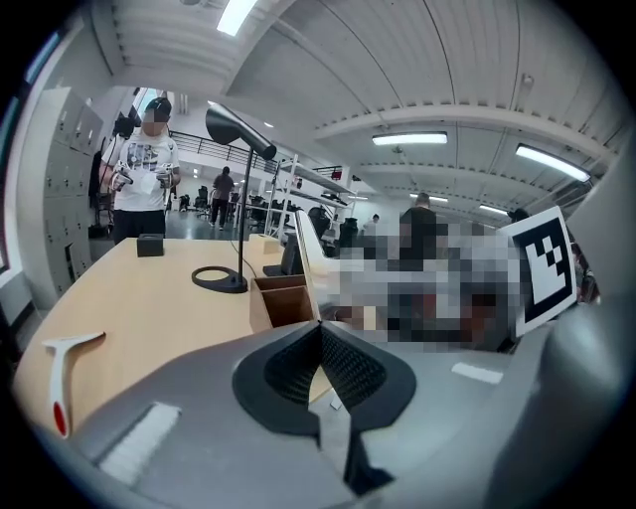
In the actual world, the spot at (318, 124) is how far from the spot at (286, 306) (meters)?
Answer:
8.57
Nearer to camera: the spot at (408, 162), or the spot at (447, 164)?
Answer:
spot at (447, 164)
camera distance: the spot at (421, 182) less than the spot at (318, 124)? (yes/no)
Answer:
No
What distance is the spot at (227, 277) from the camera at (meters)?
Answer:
1.12
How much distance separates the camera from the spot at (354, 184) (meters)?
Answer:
12.34
